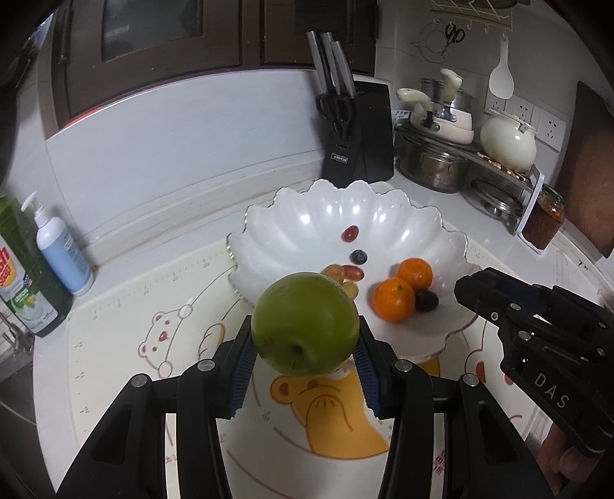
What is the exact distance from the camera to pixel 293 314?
8.6 cm

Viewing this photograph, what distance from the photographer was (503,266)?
317 millimetres

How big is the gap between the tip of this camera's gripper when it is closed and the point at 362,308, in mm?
142

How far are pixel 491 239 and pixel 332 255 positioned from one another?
0.360 m

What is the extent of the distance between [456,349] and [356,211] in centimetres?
24.1

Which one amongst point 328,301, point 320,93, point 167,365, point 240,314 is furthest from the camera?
point 320,93

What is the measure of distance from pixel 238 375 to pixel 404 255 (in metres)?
0.296

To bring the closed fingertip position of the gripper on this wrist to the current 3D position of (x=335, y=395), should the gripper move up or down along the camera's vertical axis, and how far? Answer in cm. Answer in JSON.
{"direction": "down", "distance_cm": 9.0}

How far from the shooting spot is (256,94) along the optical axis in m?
0.336

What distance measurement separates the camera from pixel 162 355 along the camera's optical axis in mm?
212

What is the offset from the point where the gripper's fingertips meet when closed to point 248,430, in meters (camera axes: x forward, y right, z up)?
(0.035, -0.050, -0.115)

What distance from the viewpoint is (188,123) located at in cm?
30.2

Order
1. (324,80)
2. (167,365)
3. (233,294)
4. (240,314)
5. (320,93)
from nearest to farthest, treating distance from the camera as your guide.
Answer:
1. (167,365)
2. (240,314)
3. (233,294)
4. (324,80)
5. (320,93)

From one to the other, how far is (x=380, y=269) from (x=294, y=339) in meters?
0.242

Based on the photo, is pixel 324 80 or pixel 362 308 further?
pixel 324 80

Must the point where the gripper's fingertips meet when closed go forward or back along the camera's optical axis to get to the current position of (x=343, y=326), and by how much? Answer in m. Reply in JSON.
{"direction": "back", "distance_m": 0.040}

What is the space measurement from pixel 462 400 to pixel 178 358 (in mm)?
251

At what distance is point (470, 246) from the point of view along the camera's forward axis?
13.97 inches

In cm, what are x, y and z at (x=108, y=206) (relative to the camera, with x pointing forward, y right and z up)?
(28.6, -32.6, 9.0)

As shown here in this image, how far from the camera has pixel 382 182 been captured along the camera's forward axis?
0.496 metres

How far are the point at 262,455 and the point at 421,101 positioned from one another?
0.592 m

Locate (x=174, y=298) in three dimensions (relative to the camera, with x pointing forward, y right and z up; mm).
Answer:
(270, -168, -49)

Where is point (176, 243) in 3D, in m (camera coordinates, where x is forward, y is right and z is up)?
(0.350, -0.212, 0.029)

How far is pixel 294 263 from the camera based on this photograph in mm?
306

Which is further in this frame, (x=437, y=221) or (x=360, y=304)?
(x=437, y=221)

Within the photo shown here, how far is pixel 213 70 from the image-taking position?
1.012 ft

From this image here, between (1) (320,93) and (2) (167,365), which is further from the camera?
(1) (320,93)
